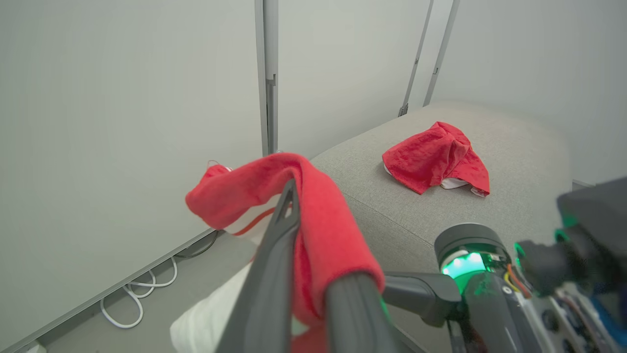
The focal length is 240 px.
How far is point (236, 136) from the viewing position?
0.683 m

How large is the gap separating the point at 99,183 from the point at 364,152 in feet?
1.915

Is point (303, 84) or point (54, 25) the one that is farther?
point (303, 84)

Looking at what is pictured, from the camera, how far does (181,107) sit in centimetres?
53.7

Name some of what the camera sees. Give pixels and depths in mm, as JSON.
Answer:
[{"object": "seat", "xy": [514, 162], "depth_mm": 586}, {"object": "cloth", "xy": [313, 206], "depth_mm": 82}]

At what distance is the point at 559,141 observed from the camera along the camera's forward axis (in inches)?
30.66

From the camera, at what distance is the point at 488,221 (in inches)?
16.15

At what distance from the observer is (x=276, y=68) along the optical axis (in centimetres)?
69.4

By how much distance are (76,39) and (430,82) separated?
1.543 meters

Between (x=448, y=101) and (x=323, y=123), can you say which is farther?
(x=448, y=101)

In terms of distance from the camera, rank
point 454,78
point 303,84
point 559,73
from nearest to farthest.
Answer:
point 303,84
point 559,73
point 454,78

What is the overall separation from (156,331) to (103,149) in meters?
0.444

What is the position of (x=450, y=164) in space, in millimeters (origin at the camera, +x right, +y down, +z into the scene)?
(268, -10, 460)

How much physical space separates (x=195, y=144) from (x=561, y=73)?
142.5cm

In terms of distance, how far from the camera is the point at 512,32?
3.368 ft

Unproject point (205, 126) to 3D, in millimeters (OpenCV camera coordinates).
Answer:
(-268, -107, 599)

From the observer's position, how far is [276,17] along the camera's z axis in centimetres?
62.6

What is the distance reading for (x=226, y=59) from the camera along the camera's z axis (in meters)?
0.573
